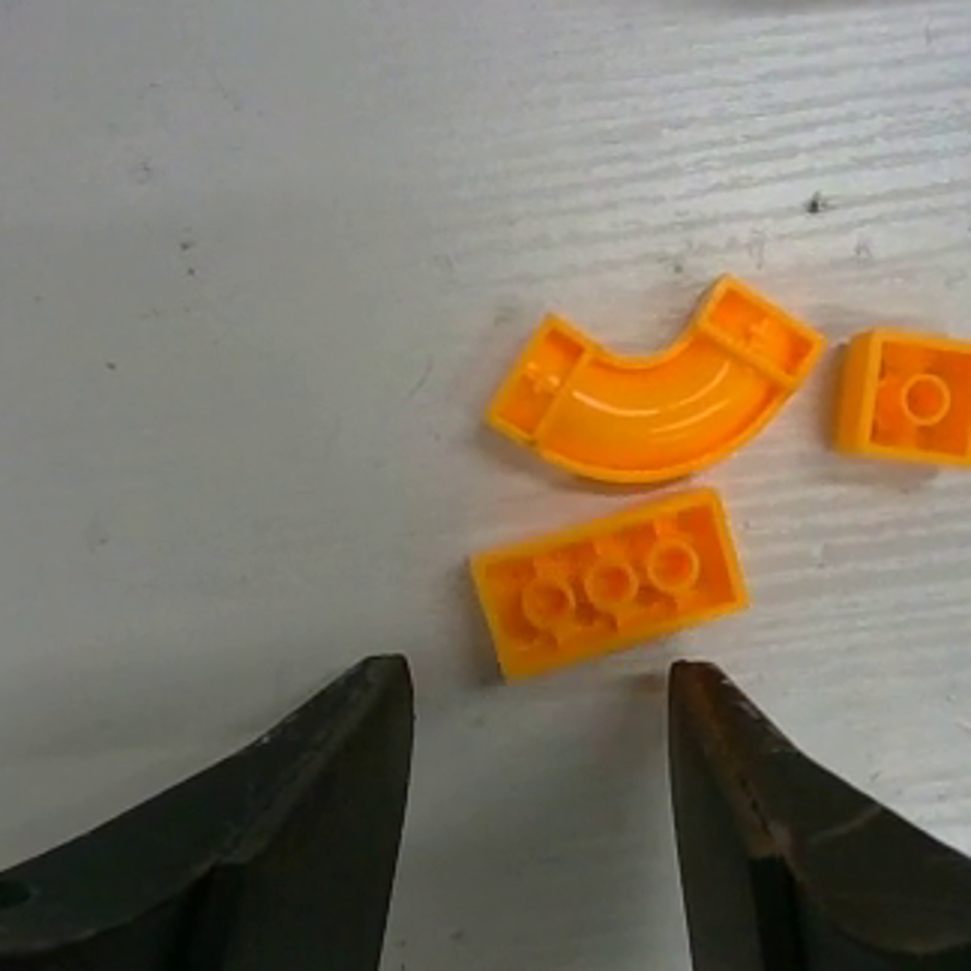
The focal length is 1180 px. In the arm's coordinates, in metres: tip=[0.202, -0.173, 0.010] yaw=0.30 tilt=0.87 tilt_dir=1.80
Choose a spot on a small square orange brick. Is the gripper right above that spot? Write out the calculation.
Small square orange brick: pixel (915, 391)
Going straight down, the gripper lands at: (554, 686)
Error right in the picture ≈ 0.046 m
Error up in the picture ≈ 0.037 m
Picture right, in the arm's axes = (cos(yaw), sin(yaw)) = (cos(0.30), sin(0.30)) = (0.955, 0.296)
Picture up, in the arm's axes = (-sin(yaw), cos(yaw)) = (-0.296, 0.955)
Move = error right * picture right + error up * picture up = 0.046 * (0.955, 0.296) + 0.037 * (-0.296, 0.955) = (0.033, 0.049) m
Target = tip + move = (0.202, -0.173) + (0.033, 0.049) = (0.235, -0.124) m
Distance to move = sqrt(0.033^2 + 0.049^2) = 0.059 m
Lined up (within 0.02 m)? 0.059 >= 0.02, so no
